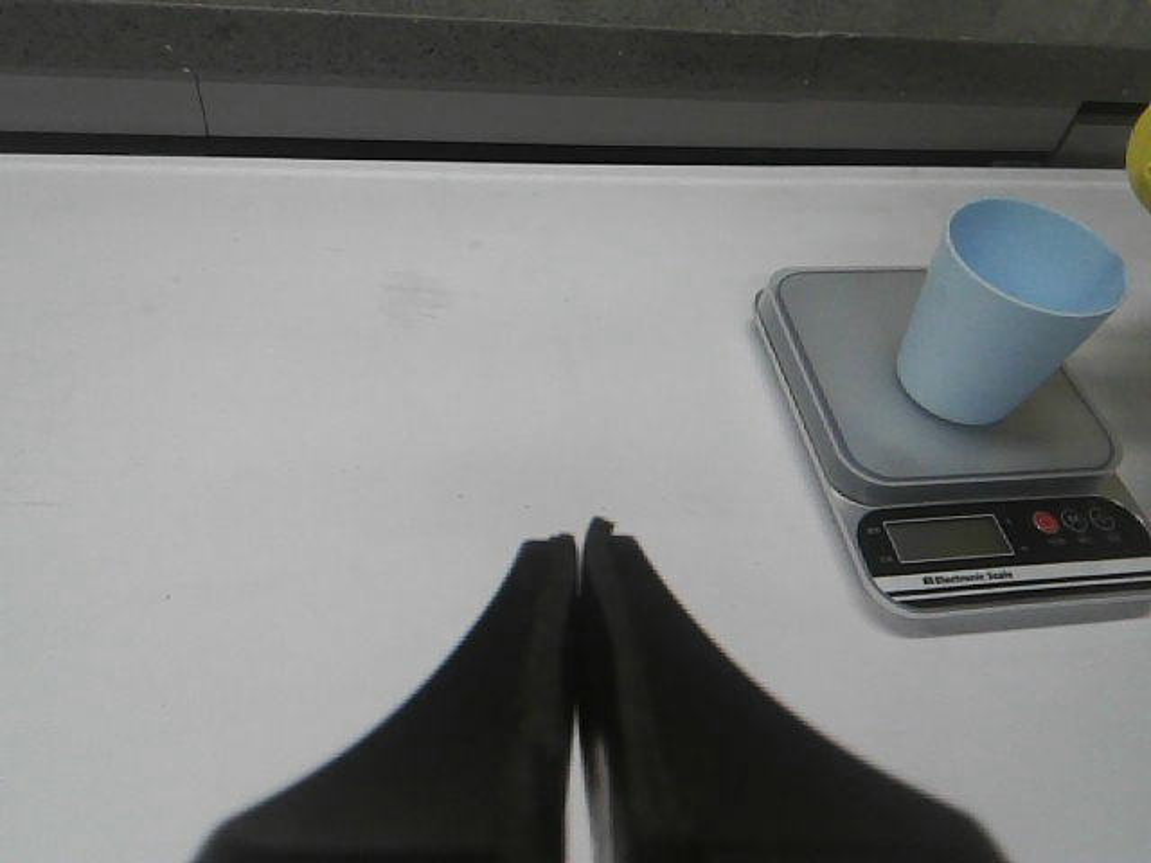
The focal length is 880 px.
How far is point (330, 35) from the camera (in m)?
0.500
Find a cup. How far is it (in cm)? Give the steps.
Position in the image: (993, 324)
Edges: (962, 422), (1057, 212)
Size in pixels = √((1057 − 962)² + (422 − 212)²) = 230 px
Physical size ≈ 10.0 cm
Distance from the camera = focal length × physical size ÷ size in pixels = 880 × 10.0 ÷ 230 = 38.3 cm
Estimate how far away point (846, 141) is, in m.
0.624
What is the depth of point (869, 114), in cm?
60.9
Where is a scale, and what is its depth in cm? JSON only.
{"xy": [1009, 513], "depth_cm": 40.2}
